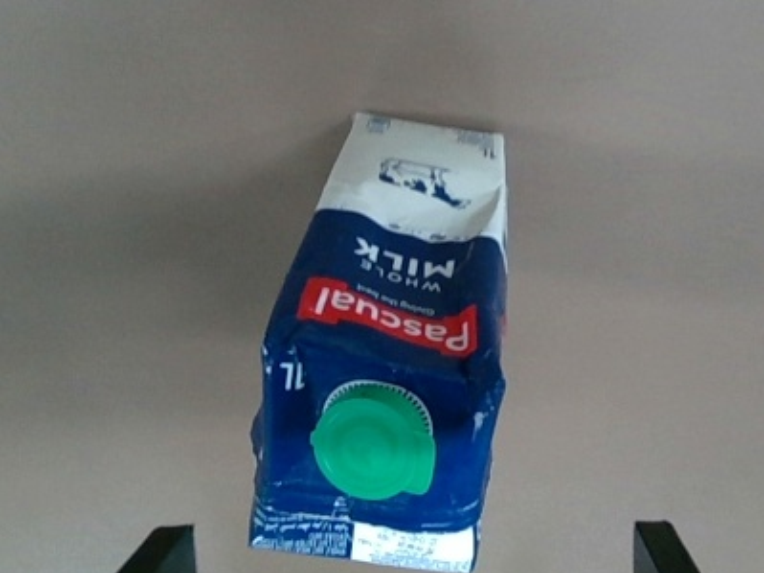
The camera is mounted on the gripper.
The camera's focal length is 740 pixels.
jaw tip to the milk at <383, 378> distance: 5.6 cm
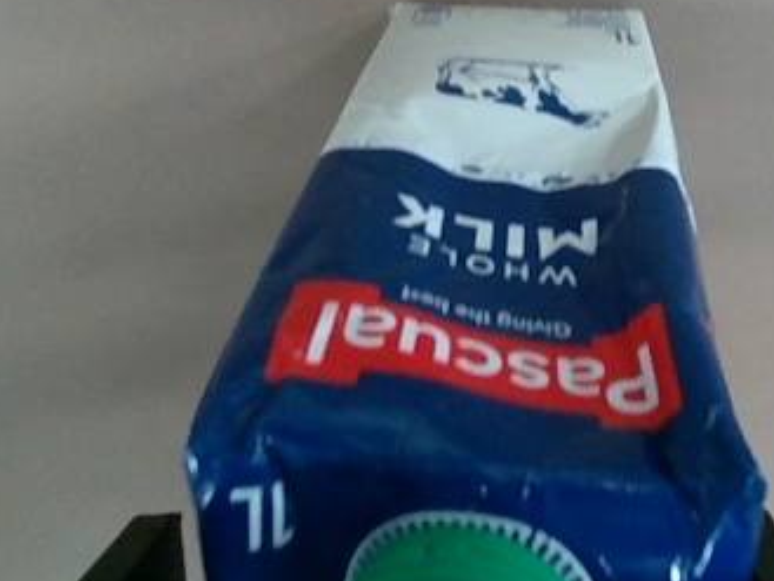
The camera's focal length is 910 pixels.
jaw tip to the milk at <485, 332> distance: 5.3 cm
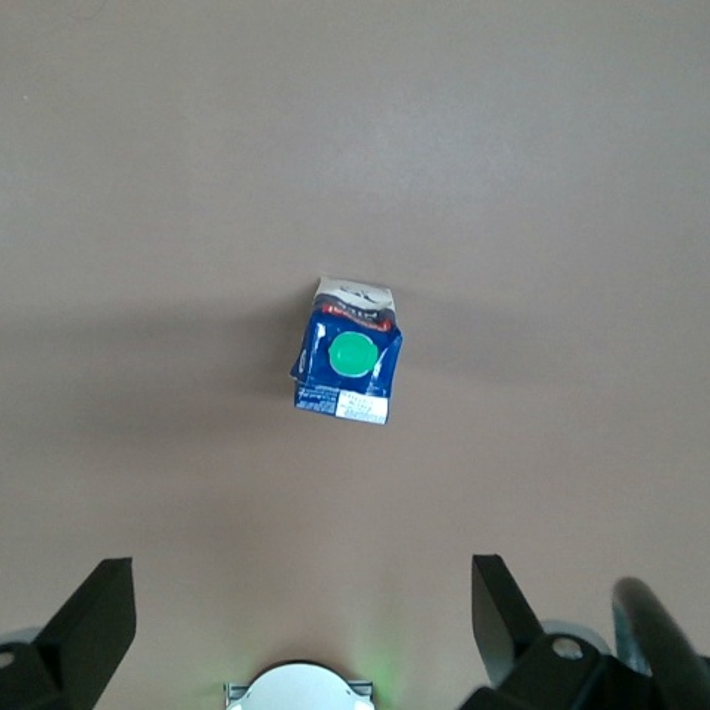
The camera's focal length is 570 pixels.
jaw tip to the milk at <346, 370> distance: 25.6 cm
